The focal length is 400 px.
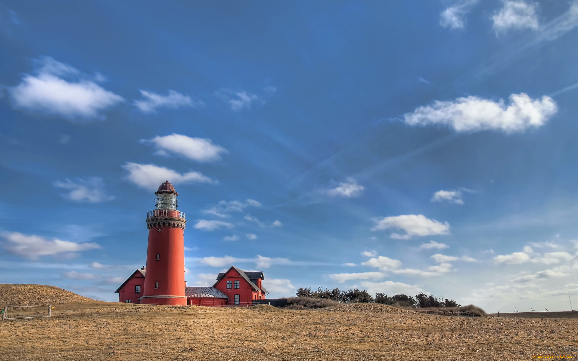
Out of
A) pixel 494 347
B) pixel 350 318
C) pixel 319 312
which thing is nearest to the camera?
pixel 494 347

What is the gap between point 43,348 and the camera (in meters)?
20.8

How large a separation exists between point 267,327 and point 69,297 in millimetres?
26671

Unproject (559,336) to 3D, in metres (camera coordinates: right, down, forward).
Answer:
(16.47, 9.52, 24.66)

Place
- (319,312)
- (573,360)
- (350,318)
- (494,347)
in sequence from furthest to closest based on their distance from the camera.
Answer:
(319,312) > (350,318) > (494,347) > (573,360)

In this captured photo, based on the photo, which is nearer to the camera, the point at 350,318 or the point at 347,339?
the point at 347,339

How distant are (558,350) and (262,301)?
4786 cm

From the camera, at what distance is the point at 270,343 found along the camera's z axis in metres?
22.0

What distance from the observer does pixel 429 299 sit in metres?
63.5

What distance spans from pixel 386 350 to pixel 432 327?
44.8ft

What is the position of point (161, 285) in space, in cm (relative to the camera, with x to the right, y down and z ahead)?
(-1471, 1213, 4681)

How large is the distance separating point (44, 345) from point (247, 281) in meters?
41.6

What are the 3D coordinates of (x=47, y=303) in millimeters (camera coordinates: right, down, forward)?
(-23713, 12115, 39688)

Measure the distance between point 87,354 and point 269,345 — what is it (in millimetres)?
8747

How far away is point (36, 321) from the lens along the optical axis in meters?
29.5

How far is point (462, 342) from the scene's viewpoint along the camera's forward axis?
22297 millimetres

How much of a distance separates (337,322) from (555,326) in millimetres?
17206

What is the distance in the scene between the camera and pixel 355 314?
131ft

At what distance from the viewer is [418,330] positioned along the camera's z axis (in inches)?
1138

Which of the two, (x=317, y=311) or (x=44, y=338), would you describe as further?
(x=317, y=311)

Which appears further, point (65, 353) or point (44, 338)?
point (44, 338)

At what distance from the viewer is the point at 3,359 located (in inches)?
717

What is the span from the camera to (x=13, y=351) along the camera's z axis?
65.9 ft
